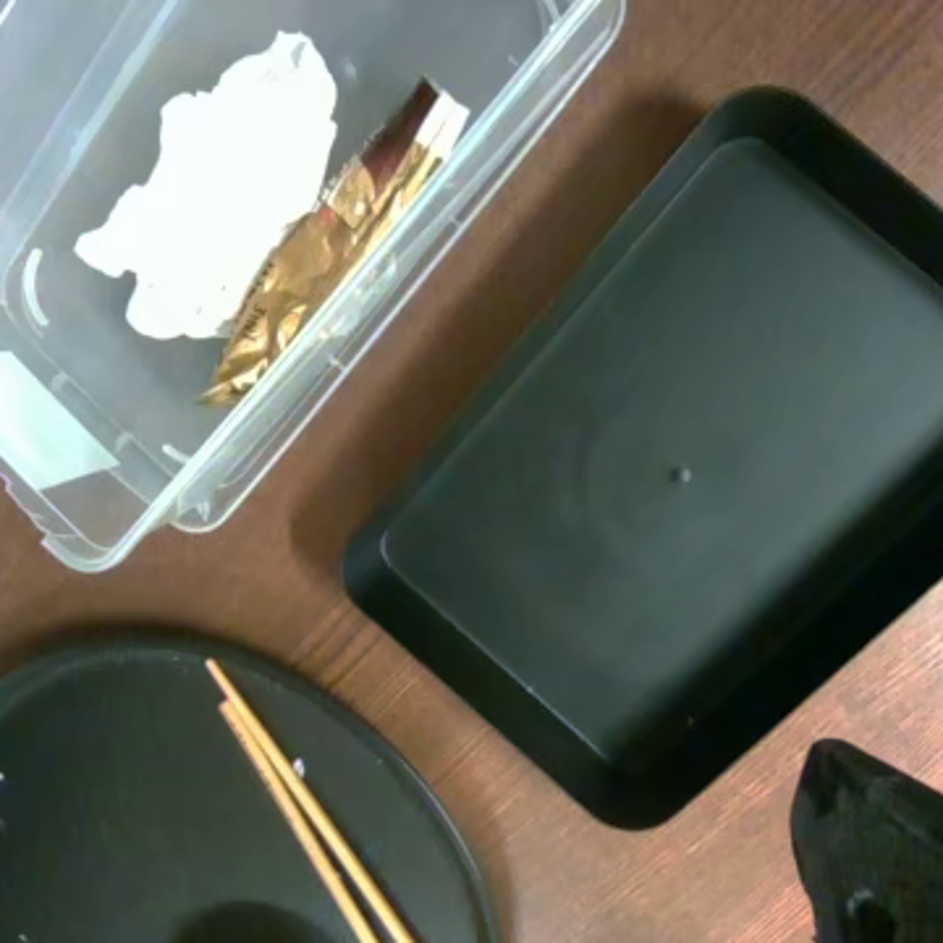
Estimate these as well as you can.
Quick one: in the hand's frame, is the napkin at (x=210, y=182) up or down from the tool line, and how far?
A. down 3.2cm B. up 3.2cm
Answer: B. up 3.2cm
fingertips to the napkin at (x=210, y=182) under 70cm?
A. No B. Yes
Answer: B. Yes
